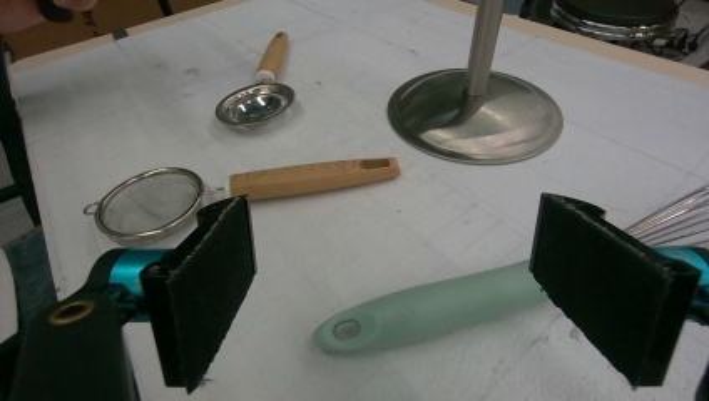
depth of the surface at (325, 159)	28.8 cm.
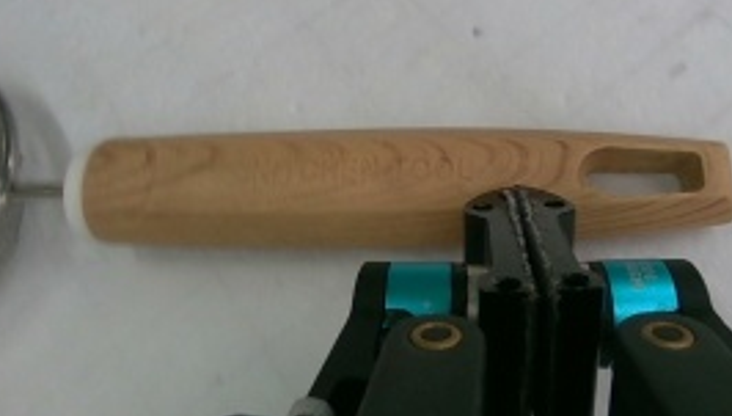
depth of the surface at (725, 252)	10.1 cm.
